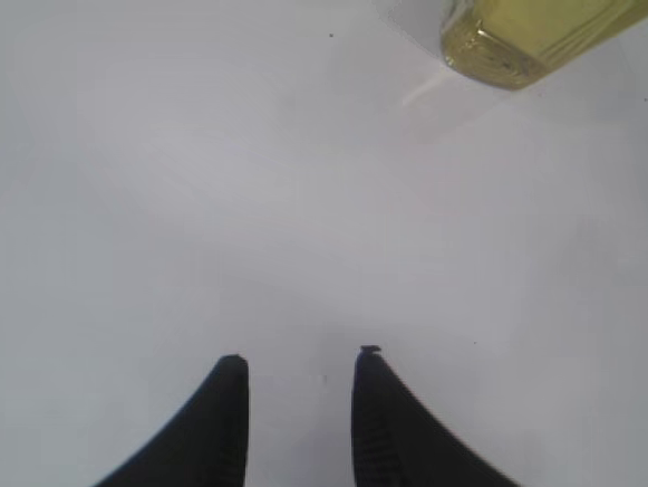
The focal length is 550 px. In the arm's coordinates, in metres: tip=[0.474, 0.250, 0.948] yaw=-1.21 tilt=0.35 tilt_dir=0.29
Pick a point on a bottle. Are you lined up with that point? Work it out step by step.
Bottle: at (532, 39)
Where the gripper would land: (287, 299)
Offset right in the image ≈ 0.111 m
Offset up in the image ≈ 0.127 m
Image right, in the arm's axes = (cos(yaw), sin(yaw)) = (cos(-1.21), sin(-1.21)) = (0.353, -0.936)
Image up, in the arm's axes = (-sin(yaw), cos(yaw)) = (0.936, 0.353)
Move = offset right × image right + offset up × image up = 0.111 × (0.353, -0.936) + 0.127 × (0.936, 0.353) = (0.158, -0.059) m
Goal = tip + move = (0.474, 0.250) + (0.158, -0.059) = (0.632, 0.191) m
Length of the move = √(0.158² + (-0.059)²) = 0.169 m
Lined up (within 0.02 m)? 0.169 ≥ 0.02, so no
